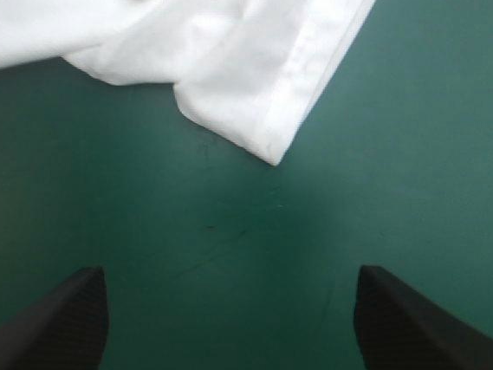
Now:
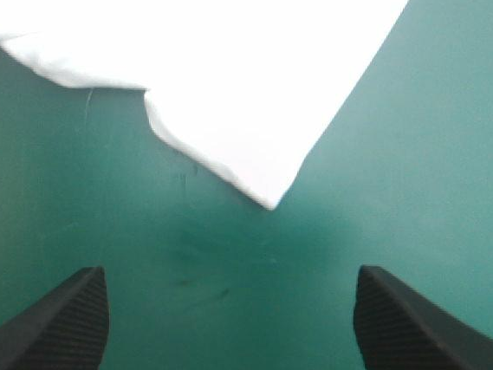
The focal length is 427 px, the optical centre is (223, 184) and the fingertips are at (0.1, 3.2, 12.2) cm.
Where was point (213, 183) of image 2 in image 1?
[229, 149]
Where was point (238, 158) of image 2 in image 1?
[247, 127]
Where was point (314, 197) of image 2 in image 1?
[309, 157]
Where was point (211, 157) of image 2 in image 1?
[227, 128]
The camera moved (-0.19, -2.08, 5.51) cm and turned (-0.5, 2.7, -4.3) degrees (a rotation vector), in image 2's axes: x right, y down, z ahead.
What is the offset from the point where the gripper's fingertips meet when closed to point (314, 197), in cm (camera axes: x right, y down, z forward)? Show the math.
Same point in image 1: (309, 157)
Lens distortion: small
Without the rotation = (309, 157) rotated by (0.5, -2.7, 4.3) degrees = (290, 159)
Disparity in y = 159 - 197 = -38 px
Pixels from centre = 159 - 184 = -25 px
Depth = (focal length * move down - pixels from centre * move ahead) / disparity = (427 * (-2.08) - (-25) * 5.51) / (-38) = (-888.16 - (-137.75)) / (-38) = -750.41 / (-38) = 19.7 cm
Right of the camera = (x - centre x) * depth / focal length = (314 - 223) * 19.7 / 427 = 4.2 cm
Down from the camera = (y - centre y) * depth / focal length = (197 - 184) * 19.7 / 427 = 0.6 cm
From the fingertips = (right, down, depth) - fingertips = (4.2, 0.6, 19.7) - (0.1, 3.2, 12.2) = (4.1, -2.6, 7.5) cm
Between the fingers? no
